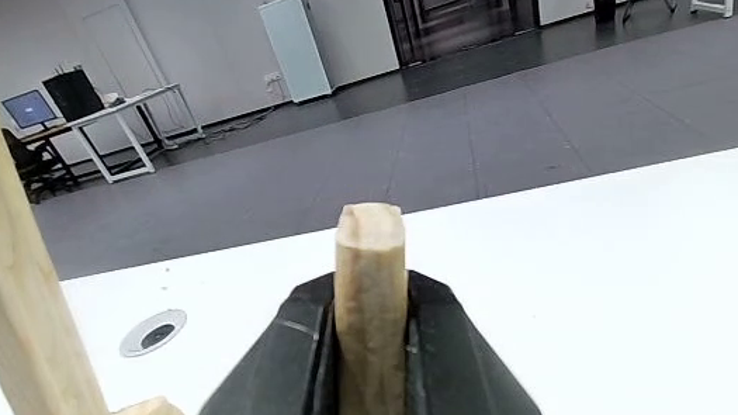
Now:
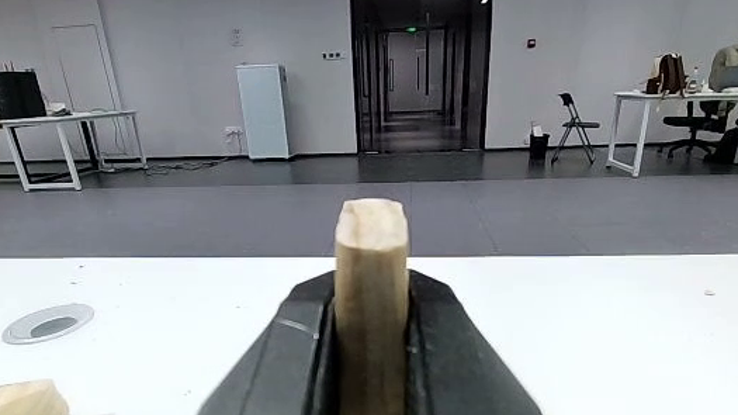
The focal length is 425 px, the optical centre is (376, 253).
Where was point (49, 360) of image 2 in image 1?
[161, 370]
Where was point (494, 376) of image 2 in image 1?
on the gripper
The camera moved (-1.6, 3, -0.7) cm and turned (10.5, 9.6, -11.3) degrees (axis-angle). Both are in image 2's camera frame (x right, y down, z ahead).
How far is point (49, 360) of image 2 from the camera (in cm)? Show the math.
In image 1: (161, 370)
Lens distortion: small
Without the rotation = (161, 370) rotated by (-10.5, -9.6, 11.3) degrees = (12, 416)
Parallax in y = 416 - 360 = 56 px
Pixels from centre = 416 - 253 = 163 px
Depth = (focal length * move down - pixels from centre * move ahead) / parallax = (425 * 3 - 163 * (-0.7)) / 56 = (1275 - (-114.1)) / 56 = 1389.1 / 56 = 24.8 cm
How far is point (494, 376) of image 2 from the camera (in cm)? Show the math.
In image 1: it moves with the camera, so can't triangulate
Estimated depth: about 6.2 cm
